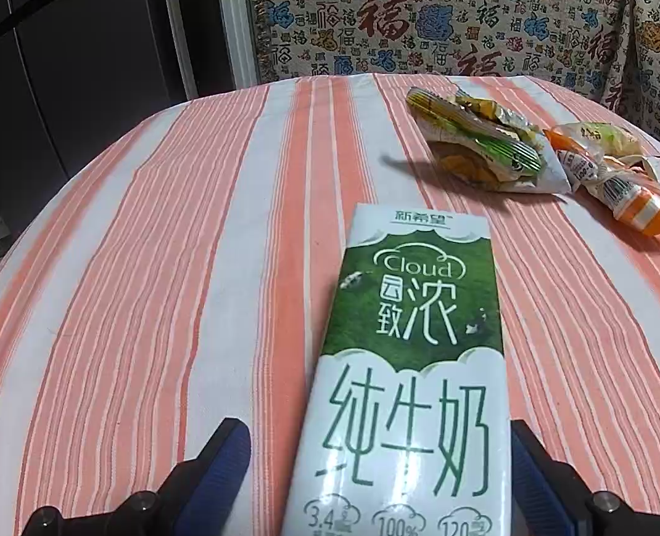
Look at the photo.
Q: What's the difference between how far the spot at pixel 76,111 is and how far the spot at pixel 424,449 is from the camera? Use a full sentence.
A: In this image, the spot at pixel 76,111 is behind the spot at pixel 424,449 by roughly 74.1 centimetres.
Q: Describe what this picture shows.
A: A gripper is positioned around a green and white milk carton on a table with a striped pink and white cloth, with some colorful packages farther back and a patterned fabric behind.
Q: What depth would a depth sensor at the camera report for the milk carton at 409,398? Use a full sentence.
A: Relative to the camera, the milk carton at 409,398 sits at a depth of 8.3 centimetres.
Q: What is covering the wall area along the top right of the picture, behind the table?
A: A fabric patterned with Chinese characters
Q: Next, the distance between the milk carton at 409,398 and the spot at pixel 314,284. Use a full sentence.
A: The spot at pixel 314,284 lies at a distance from the milk carton at 409,398 of about 9.0 centimetres.
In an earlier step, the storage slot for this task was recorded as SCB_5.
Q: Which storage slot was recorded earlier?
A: SCB_5
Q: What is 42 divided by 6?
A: 7
